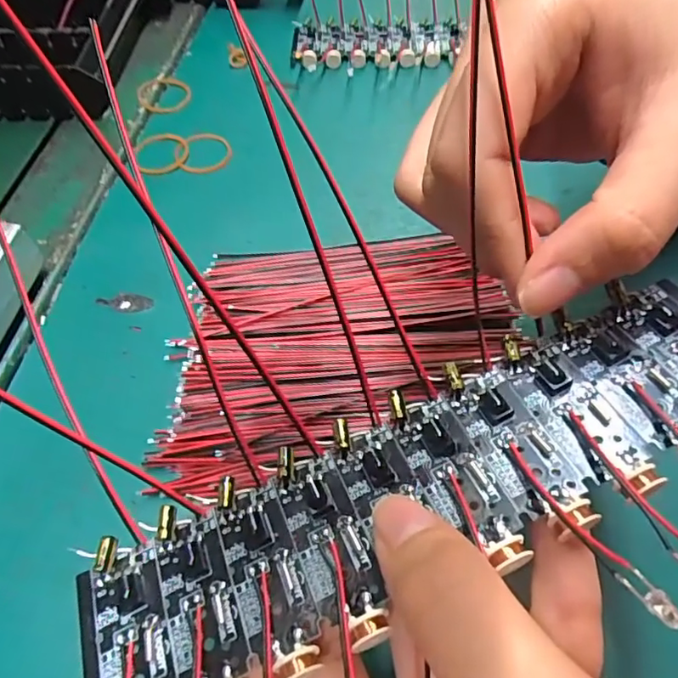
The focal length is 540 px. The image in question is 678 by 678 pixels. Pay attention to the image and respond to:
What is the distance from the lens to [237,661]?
109mm

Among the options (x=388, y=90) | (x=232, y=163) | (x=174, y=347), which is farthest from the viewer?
(x=388, y=90)

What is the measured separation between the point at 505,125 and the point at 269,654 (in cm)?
12.3

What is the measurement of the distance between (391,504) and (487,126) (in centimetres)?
8.6

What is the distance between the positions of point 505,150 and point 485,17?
27mm

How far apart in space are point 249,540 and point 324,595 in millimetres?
22

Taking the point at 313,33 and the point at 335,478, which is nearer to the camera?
the point at 335,478

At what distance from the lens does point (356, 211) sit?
28.3 cm

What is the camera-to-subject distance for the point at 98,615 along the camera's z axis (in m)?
0.121

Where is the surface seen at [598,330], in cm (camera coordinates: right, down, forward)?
(6.6, -0.2, 13.6)

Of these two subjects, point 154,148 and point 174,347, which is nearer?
point 174,347

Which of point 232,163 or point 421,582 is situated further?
point 232,163

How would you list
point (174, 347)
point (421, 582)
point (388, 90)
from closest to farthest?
1. point (421, 582)
2. point (174, 347)
3. point (388, 90)

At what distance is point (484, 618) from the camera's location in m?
0.084

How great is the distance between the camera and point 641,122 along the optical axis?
12.2cm

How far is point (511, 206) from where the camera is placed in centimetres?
12.5

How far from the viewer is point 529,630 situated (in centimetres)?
8.2

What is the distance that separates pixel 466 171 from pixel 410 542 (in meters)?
0.083

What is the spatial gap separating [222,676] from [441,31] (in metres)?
0.378

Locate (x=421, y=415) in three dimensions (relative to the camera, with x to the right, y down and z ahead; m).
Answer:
(0.021, 0.019, 0.133)

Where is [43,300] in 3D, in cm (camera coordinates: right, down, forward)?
(-14.0, -1.8, 25.4)

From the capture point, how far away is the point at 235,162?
301mm

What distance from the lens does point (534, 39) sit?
0.115m
